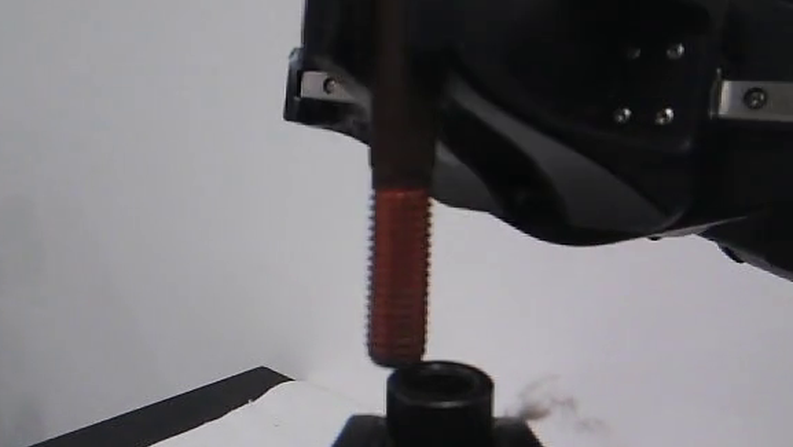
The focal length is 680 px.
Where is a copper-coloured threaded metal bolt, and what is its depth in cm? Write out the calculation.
Location: (400, 211)
Edges: (395, 368), (402, 190)
Size in the image = √((402 − 395)² + (368 − 190)²) = 178 px
Actual size ≈ 2.8 cm
Depth = focal length × actual size ÷ size in the image = 680 × 2.8 ÷ 178 = 10.7 cm
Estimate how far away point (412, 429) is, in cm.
10.4
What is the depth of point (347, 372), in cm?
85.0
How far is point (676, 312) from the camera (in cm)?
65.7
